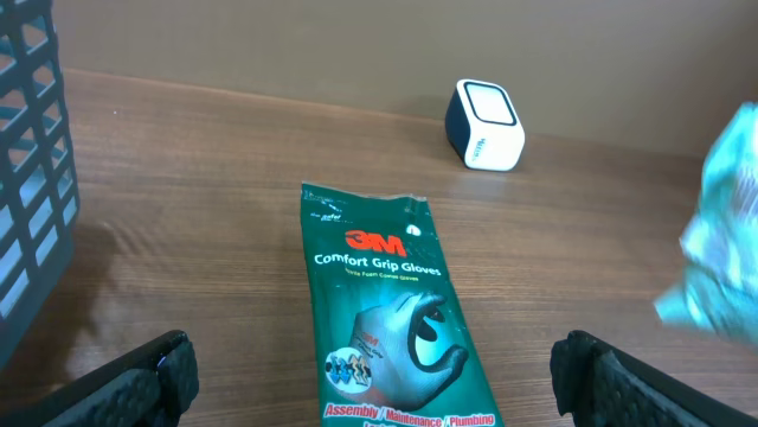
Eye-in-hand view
In the tool frame, the up-or-down offset from the tool line to the packet @ x=400, y=371 is 129 millimetres down.
To center on the packet @ x=400, y=371, the arm must translate right.
The along-axis distance from the fingertips to the packet @ x=400, y=371 works out to 108 millimetres.
